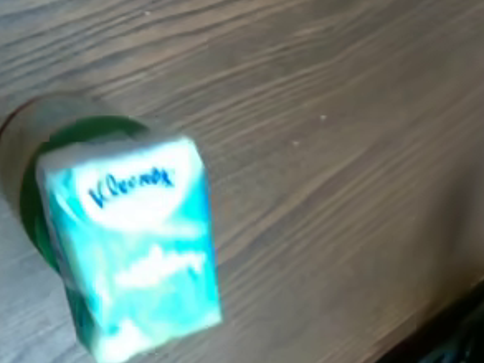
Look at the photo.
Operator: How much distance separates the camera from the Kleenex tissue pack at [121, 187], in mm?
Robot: I'd estimate 169 millimeters.
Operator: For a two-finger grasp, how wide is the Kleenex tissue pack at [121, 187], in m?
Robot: roughly 0.053 meters
